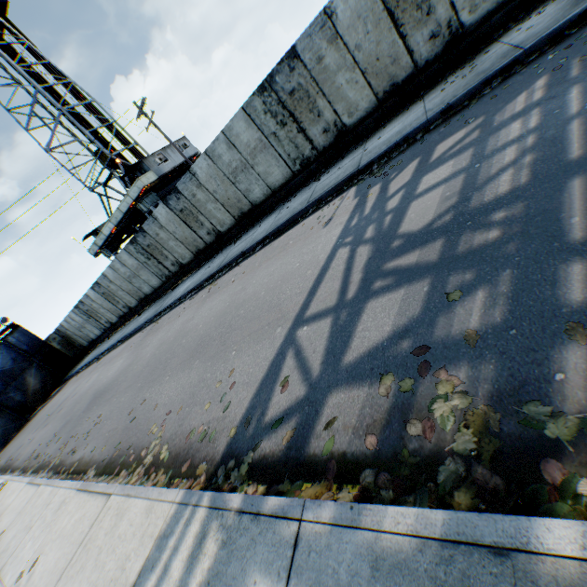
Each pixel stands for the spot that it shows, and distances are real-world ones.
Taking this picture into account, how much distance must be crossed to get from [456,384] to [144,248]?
17453 millimetres

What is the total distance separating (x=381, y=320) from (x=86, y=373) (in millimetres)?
22430

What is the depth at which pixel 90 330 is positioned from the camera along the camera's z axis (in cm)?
2505

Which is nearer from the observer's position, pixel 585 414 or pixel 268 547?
pixel 585 414

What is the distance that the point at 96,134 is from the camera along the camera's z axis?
104 feet

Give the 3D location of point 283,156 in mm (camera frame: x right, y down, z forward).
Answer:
(-366, -5090, 11159)

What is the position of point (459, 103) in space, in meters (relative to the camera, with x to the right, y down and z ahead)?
(3.56, -4.06, 6.40)

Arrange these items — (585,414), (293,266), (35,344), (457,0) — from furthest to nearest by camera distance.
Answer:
(35,344) > (457,0) > (293,266) > (585,414)

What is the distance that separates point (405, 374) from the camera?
2.57m

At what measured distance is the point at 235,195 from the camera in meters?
12.8

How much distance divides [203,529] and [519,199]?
444 centimetres

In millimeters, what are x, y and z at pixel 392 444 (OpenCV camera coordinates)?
(737, 1126, 2207)

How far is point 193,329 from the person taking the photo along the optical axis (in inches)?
339

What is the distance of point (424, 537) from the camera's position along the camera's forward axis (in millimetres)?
1535

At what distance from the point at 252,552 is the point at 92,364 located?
23.0 meters

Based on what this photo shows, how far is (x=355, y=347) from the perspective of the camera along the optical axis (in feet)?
10.7

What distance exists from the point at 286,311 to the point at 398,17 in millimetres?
8618

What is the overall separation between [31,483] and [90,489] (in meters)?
5.15

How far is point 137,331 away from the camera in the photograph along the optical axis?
1681 centimetres

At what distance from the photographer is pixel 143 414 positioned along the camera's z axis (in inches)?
252

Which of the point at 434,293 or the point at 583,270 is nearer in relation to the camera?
the point at 583,270

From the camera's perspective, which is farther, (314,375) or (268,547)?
(314,375)

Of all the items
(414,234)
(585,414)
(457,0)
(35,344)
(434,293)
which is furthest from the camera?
(35,344)
